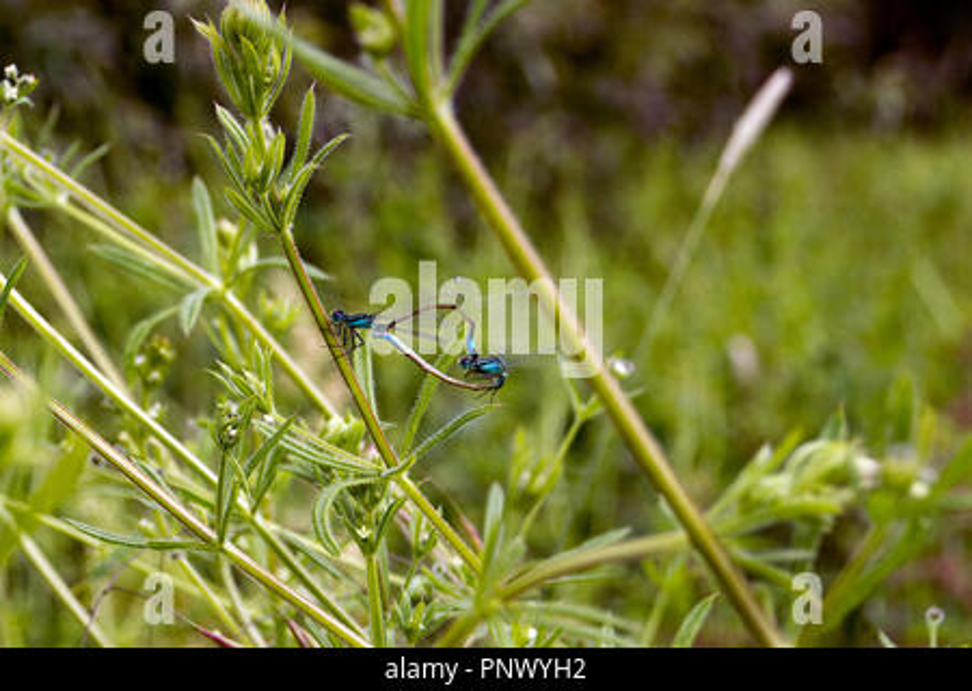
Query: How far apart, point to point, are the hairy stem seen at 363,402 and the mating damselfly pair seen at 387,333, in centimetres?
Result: ~3.6cm.
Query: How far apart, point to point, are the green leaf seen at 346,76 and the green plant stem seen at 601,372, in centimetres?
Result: ~7.7cm.
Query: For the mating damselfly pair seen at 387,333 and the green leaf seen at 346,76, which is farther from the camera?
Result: The mating damselfly pair.
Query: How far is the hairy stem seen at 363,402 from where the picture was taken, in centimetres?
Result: ~28.6cm.
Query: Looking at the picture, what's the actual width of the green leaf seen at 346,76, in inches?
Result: ~0.2in.
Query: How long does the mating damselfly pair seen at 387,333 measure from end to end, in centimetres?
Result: ~4.2cm.
